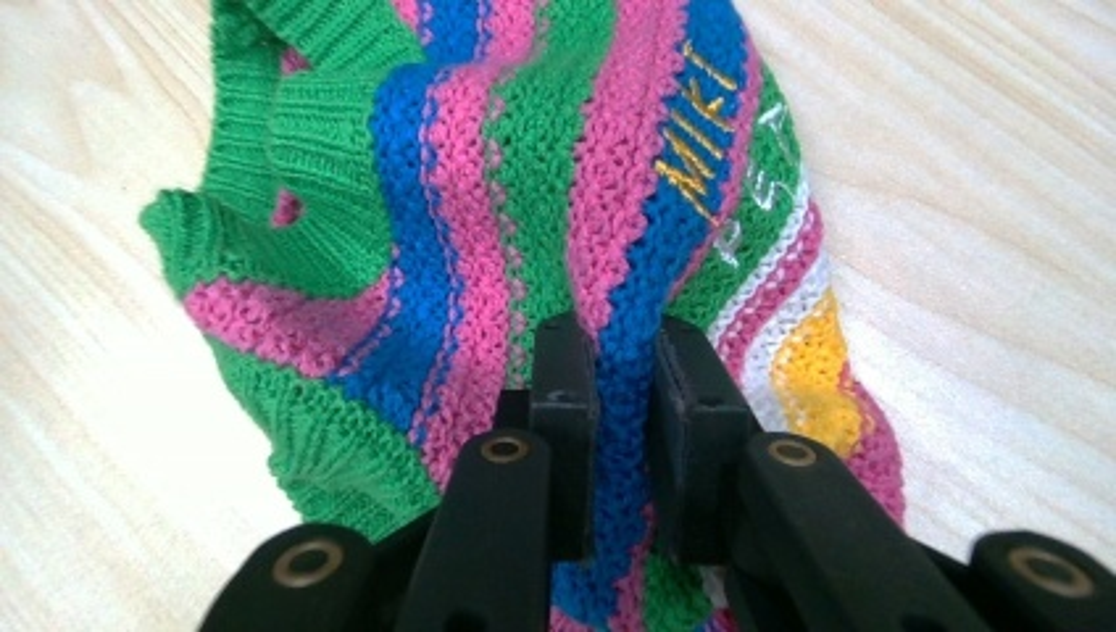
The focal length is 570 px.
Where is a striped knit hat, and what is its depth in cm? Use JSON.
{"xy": [498, 164], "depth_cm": 8.7}
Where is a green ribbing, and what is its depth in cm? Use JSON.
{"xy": [714, 283], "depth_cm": 9.7}
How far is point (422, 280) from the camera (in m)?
0.101
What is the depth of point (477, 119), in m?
0.087
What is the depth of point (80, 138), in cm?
15.4
